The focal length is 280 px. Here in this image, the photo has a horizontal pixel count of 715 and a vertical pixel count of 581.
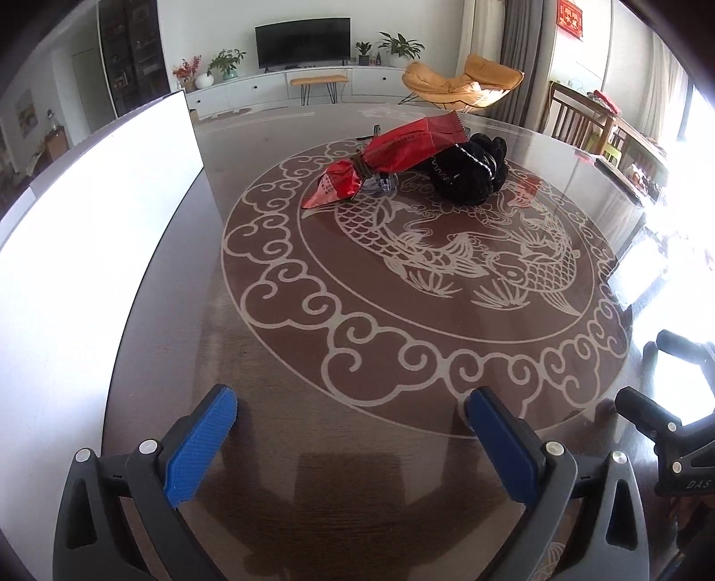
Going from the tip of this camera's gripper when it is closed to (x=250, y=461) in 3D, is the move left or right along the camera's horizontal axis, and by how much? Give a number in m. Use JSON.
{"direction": "left", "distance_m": 0.041}

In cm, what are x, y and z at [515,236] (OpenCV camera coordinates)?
(12.6, -5.6, 17.8)

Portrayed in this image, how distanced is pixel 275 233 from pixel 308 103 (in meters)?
2.69

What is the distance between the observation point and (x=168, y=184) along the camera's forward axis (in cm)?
18.2

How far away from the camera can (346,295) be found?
0.14 m

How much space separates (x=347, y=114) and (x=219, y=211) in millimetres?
283

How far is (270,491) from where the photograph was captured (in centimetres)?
8.9

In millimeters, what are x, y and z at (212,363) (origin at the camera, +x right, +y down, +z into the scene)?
(-67, 26, 121)

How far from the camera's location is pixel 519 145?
12.65 inches

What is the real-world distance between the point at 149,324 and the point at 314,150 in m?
0.23

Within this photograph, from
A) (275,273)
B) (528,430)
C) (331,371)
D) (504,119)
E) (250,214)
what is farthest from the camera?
(504,119)

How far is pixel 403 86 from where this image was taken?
1.94 metres

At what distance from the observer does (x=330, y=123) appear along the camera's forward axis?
317 mm

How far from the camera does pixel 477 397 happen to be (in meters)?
0.10

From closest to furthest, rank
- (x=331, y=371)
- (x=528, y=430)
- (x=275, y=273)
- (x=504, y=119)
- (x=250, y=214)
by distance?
(x=528, y=430) → (x=331, y=371) → (x=275, y=273) → (x=250, y=214) → (x=504, y=119)

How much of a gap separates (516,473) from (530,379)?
68 millimetres

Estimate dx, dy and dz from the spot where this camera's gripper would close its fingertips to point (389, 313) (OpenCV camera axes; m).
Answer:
(0.020, -0.033, 0.008)

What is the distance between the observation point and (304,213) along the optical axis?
0.19m

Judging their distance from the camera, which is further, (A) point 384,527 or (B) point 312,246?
(B) point 312,246

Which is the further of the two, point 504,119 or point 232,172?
point 504,119

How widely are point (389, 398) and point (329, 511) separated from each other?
0.05m

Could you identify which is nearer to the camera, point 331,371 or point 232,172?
point 331,371

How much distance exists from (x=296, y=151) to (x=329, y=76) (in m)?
2.43

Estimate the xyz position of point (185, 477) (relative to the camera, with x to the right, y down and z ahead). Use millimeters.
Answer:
(-50, 51, 61)

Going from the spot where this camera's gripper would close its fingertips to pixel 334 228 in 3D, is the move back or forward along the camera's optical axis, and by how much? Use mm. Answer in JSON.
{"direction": "forward", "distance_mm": 45}

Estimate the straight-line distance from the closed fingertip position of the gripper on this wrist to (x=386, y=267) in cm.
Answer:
6.7

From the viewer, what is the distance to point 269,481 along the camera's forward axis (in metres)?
0.09
